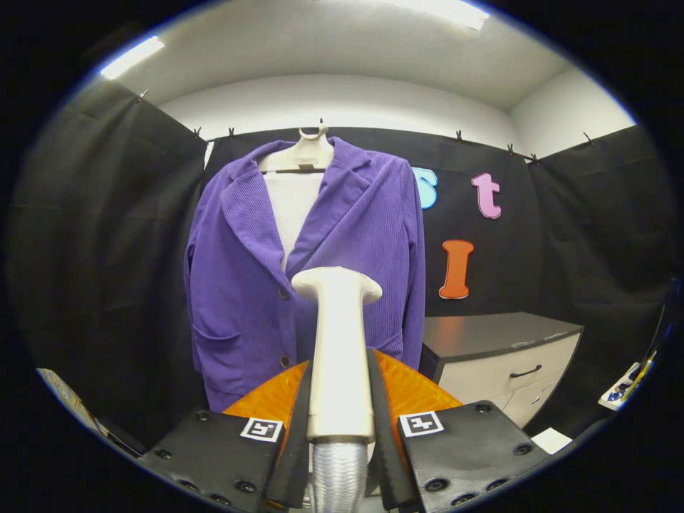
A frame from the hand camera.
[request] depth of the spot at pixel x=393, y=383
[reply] ~9.5 centimetres
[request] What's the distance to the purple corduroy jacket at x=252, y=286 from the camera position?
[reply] ~35.8 centimetres
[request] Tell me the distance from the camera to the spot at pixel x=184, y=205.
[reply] ~99.0 centimetres
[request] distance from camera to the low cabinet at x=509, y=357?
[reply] ~35.8 centimetres
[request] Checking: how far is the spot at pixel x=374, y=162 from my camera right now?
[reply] ~41.1 centimetres
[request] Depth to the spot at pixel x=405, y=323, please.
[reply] ~39.0 centimetres
